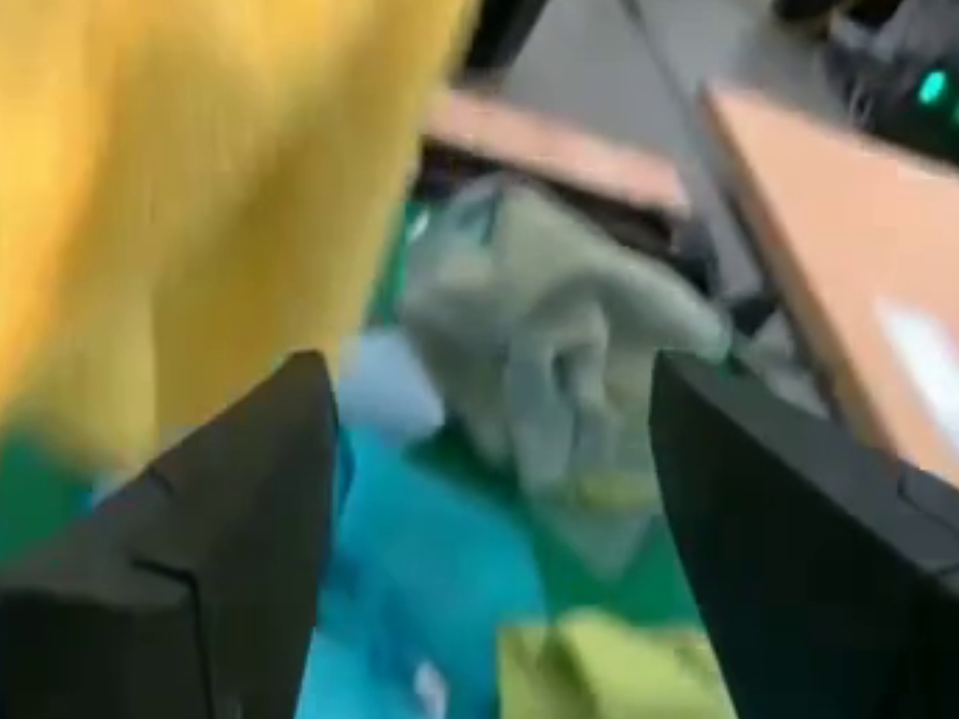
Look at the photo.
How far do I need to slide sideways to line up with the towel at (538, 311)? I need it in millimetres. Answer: 61 millimetres to the right
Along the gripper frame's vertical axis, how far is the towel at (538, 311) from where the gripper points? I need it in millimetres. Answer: 143 millimetres down
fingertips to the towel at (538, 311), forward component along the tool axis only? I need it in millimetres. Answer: about 351 millimetres
